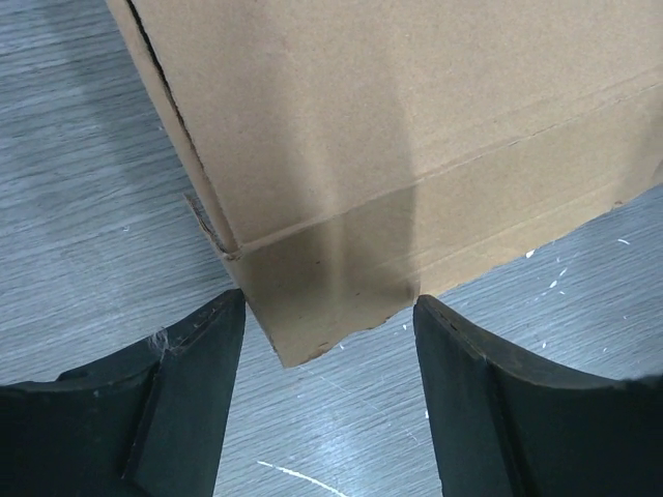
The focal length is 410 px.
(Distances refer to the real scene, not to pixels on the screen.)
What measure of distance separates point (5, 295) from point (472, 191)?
0.179m

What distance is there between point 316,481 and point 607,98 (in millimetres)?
220

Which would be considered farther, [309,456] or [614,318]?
[614,318]

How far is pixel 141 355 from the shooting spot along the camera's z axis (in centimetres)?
8.7

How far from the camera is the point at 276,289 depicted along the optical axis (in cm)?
12.5

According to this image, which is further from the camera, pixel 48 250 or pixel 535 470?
pixel 48 250

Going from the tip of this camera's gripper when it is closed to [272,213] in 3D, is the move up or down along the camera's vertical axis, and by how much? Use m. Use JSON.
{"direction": "up", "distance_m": 0.027}

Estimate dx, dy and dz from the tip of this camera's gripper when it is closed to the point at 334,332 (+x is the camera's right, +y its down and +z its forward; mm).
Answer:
(3, 14, 3)

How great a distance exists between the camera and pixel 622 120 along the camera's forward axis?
0.144m

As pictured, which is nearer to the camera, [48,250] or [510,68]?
[510,68]

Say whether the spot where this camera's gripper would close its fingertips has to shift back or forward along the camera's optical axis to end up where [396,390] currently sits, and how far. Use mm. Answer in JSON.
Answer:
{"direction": "forward", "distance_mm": 68}

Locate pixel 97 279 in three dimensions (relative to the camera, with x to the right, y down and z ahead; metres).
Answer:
(-0.095, 0.012, 0.164)

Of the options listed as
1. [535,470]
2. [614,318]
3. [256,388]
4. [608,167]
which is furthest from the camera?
[614,318]

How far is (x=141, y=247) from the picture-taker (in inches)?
6.51

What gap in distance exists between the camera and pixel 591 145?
0.475ft

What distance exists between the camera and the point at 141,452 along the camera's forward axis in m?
0.070

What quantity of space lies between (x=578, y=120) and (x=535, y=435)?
11.5 centimetres

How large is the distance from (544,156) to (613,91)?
1.18 inches

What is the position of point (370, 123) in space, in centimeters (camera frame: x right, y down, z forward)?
(1.0, -3.3, 10.5)

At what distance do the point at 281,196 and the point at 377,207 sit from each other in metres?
0.030

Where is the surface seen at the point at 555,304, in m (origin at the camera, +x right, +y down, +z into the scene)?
(0.130, 0.032, 0.235)

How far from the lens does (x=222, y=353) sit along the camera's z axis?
0.392 feet

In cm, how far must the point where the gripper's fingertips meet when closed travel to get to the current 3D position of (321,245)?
3.4

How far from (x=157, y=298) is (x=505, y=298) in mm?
177

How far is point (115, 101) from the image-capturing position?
0.150m

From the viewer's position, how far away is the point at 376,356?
20.9 cm

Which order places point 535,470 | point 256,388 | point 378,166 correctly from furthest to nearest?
point 256,388
point 378,166
point 535,470
